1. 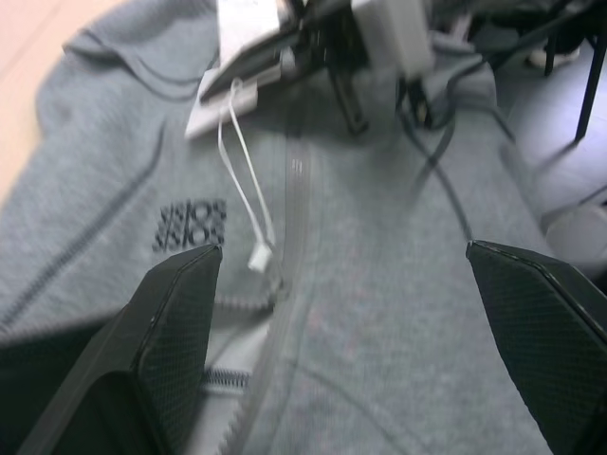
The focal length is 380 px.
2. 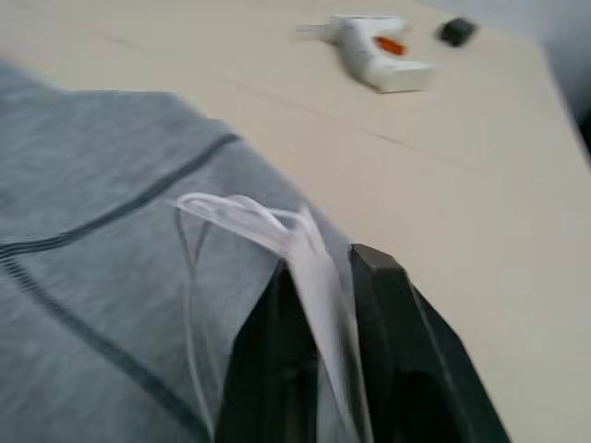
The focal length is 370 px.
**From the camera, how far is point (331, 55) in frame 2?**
About 36.0 centimeters.

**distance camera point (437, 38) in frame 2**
The camera is 46.0 centimeters from point (437, 38) in frame 2.

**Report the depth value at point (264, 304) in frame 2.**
It's roughly 6.6 centimeters from the lens.

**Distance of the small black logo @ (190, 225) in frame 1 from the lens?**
The camera is 18.3 centimeters from the small black logo @ (190, 225) in frame 1.

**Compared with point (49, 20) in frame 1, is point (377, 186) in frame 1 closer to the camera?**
Yes.

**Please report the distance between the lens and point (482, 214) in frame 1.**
Looks like 21.9 centimeters.

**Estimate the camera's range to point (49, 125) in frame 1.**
About 23.9 centimeters.

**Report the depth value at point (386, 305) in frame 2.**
It's roughly 6.5 centimeters from the lens.

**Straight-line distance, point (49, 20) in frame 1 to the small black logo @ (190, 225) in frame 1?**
I'd say 28.8 centimeters.

